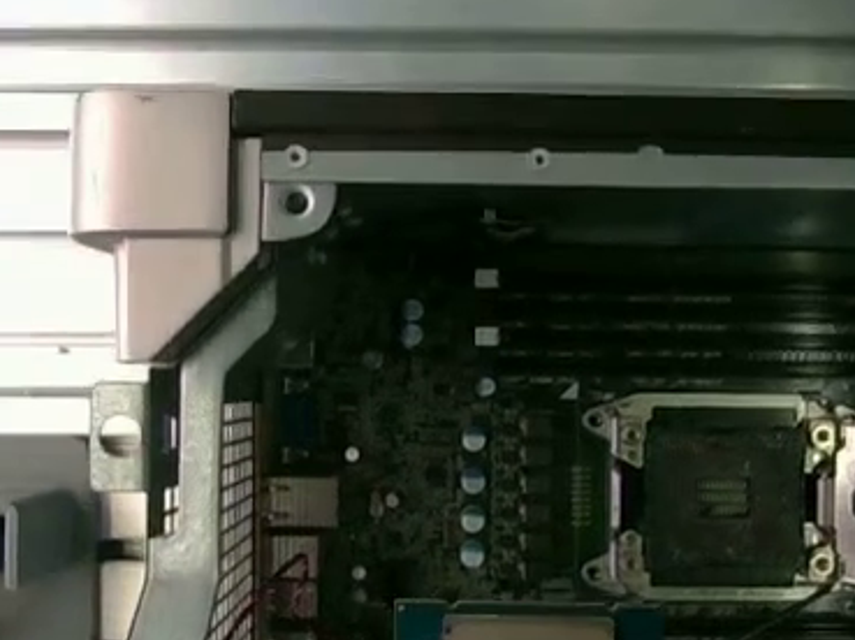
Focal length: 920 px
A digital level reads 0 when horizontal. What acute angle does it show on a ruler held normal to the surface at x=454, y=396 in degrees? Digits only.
86
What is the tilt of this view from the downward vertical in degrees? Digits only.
6
